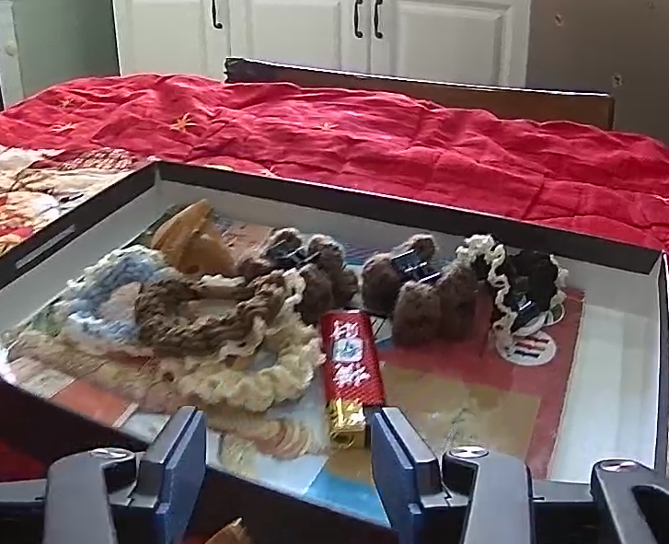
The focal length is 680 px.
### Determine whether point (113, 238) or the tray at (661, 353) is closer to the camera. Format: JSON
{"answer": "tray at (661, 353)"}

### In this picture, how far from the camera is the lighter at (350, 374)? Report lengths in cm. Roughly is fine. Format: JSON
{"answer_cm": 29}

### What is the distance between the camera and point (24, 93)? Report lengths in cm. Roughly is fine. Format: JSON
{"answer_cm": 204}

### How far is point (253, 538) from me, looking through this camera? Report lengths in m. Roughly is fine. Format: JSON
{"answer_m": 0.22}

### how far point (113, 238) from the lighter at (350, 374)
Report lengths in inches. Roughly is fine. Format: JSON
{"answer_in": 8}

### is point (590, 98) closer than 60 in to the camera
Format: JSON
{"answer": true}

